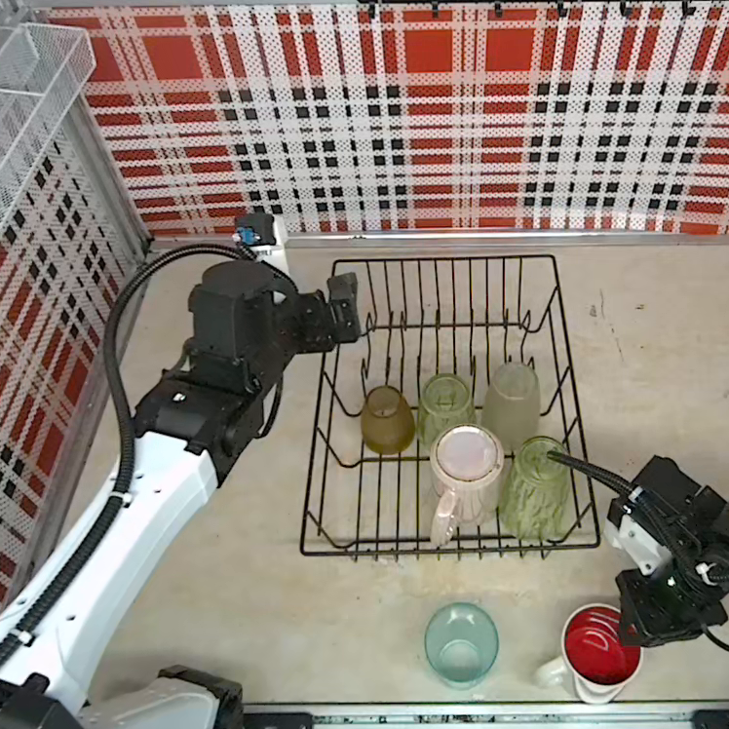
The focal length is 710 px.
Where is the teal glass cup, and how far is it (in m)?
(461, 640), 0.816 m
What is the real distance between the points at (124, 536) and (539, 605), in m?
0.544
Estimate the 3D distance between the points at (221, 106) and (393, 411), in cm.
54.3
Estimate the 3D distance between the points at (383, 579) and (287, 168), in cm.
67.2
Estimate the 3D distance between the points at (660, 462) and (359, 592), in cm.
41.3
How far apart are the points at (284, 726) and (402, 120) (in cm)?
82.2
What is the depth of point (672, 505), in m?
0.636
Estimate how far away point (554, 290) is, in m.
1.023
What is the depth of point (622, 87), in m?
1.064
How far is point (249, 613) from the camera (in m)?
0.847
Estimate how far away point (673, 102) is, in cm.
108.9
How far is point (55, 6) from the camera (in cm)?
94.1
